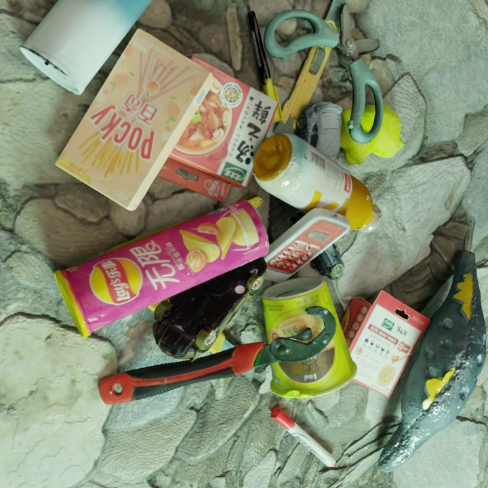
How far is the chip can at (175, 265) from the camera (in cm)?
64.8
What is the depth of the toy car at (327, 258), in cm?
77.8
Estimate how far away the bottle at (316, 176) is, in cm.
71.7
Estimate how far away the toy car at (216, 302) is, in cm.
69.1
